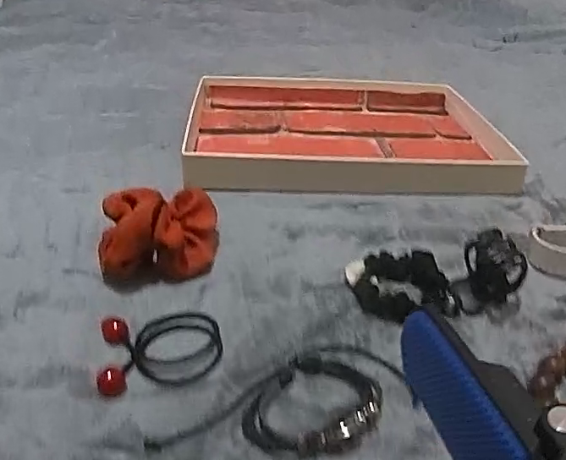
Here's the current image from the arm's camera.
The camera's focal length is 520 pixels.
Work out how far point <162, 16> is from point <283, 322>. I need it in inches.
40.1 inches
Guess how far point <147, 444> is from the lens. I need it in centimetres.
24.0 centimetres
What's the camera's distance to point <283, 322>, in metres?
0.319 metres
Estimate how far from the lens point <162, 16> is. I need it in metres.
1.127 metres
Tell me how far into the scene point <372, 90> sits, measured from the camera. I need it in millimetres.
657 millimetres
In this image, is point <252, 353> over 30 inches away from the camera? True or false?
false
